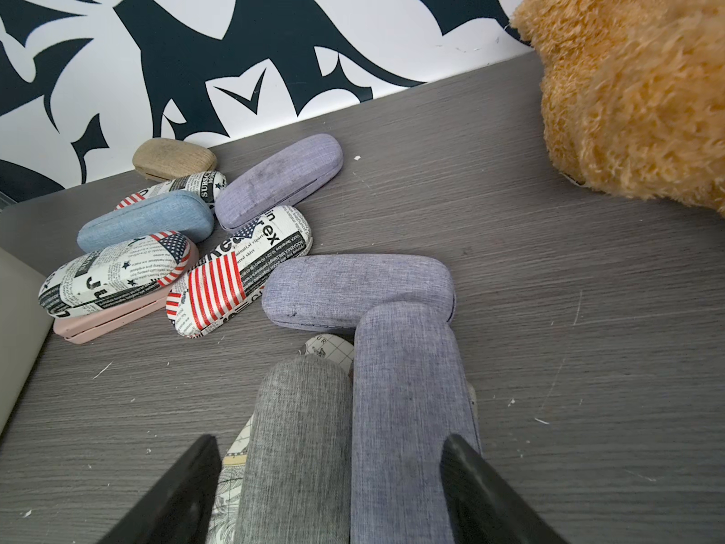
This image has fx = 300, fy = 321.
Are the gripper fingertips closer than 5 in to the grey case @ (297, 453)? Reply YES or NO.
YES

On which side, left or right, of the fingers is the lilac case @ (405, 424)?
Right

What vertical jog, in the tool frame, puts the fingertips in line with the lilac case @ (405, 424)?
4.1 cm down

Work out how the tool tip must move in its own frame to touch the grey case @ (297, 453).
2.0 cm left; 5.8 cm down; 3.9 cm forward

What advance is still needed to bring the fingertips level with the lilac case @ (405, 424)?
About 4.1 cm

